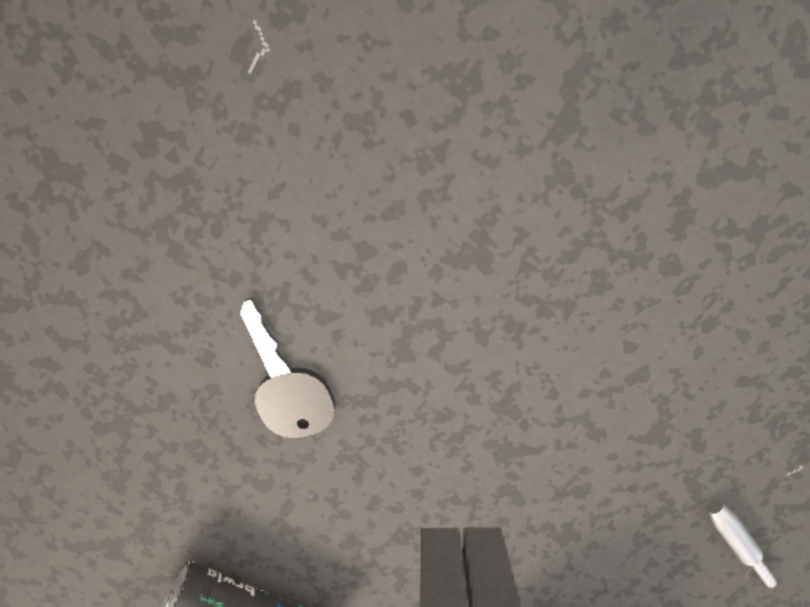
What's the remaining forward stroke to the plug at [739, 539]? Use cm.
Roughly 6.9 cm.

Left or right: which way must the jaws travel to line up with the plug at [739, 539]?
Right.

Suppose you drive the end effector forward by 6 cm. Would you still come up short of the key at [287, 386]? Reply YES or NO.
YES.

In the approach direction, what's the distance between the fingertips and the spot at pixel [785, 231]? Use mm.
Roughly 72 mm.

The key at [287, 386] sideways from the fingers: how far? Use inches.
Left: 1.9 in.

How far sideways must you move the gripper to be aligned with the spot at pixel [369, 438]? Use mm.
Left: 22 mm.

